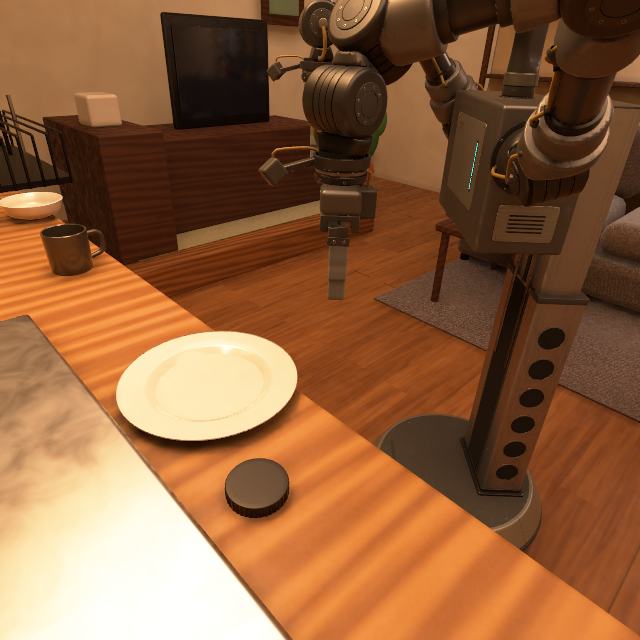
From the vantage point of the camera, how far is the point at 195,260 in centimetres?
293.1

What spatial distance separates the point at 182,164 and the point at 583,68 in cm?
295.2

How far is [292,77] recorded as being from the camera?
14.921 feet

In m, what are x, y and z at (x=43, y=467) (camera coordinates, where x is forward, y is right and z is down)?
(0.523, -0.312, 0.166)

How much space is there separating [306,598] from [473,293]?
9.350 ft

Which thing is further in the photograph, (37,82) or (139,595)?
(37,82)

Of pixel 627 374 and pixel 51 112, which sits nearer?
pixel 627 374

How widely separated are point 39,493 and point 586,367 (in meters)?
2.50

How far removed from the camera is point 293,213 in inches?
146.91

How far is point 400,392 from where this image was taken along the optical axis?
2.17 m

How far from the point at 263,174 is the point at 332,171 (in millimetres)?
80

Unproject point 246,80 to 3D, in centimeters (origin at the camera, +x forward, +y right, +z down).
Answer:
(347.8, -55.1, -179.6)

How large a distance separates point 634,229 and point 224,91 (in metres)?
2.88

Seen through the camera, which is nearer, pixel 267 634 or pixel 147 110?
pixel 267 634

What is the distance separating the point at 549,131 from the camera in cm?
61.6

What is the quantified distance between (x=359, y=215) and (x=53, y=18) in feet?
11.99

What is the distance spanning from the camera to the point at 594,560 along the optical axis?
1.47 m

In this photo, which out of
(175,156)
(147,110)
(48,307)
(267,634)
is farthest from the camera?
(147,110)

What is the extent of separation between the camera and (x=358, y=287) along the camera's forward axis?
311.7 centimetres

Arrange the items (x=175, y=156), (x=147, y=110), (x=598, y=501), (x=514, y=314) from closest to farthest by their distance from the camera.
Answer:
(x=514, y=314), (x=598, y=501), (x=175, y=156), (x=147, y=110)

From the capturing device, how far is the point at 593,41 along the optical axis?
0.44 meters

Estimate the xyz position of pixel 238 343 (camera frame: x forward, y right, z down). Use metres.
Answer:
(0.774, -0.136, 0.039)

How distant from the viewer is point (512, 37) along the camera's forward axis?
13.177 feet
